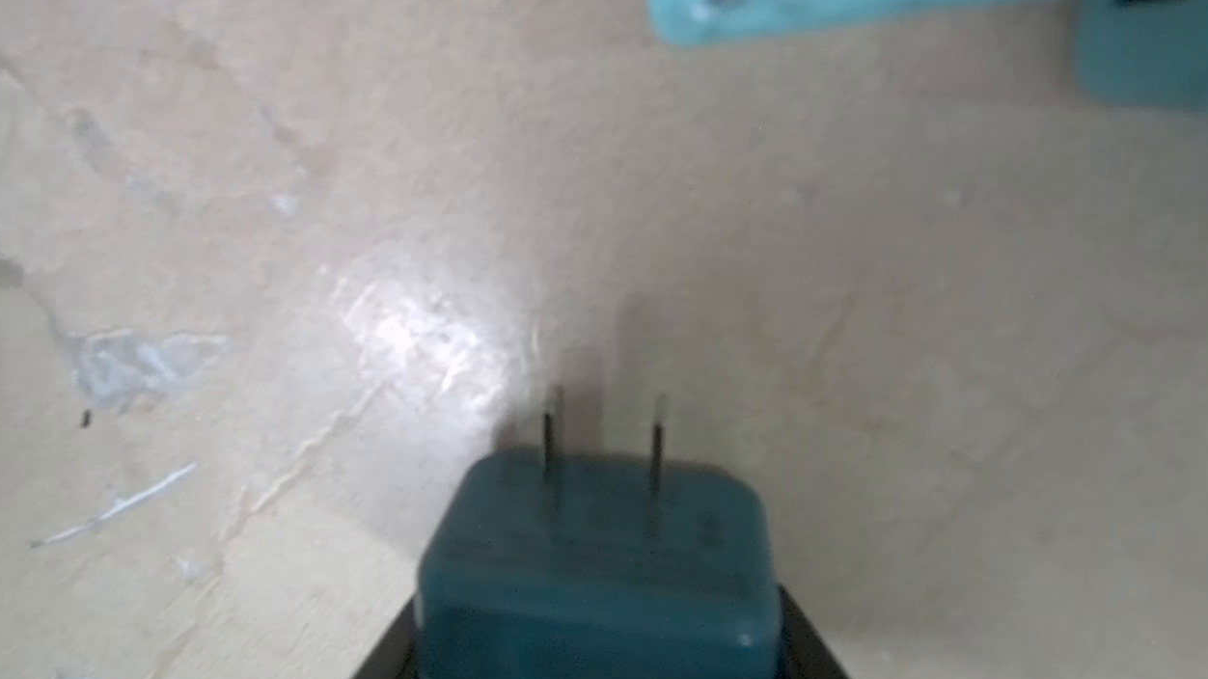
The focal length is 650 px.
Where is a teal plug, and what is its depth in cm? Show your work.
Location: (592, 623)
Endpoints: (417, 628), (781, 628)
Size in pixels = 781 - 417 = 364 px
Real size: about 4.1 cm
Distance = focal length * real size / size in pixels = 650 * 4.1 / 364 = 7.3 cm
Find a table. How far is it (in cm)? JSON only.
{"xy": [88, 191], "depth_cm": 9.7}
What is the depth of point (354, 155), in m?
0.089
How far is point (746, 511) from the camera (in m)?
0.085
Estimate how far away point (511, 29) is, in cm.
8.3
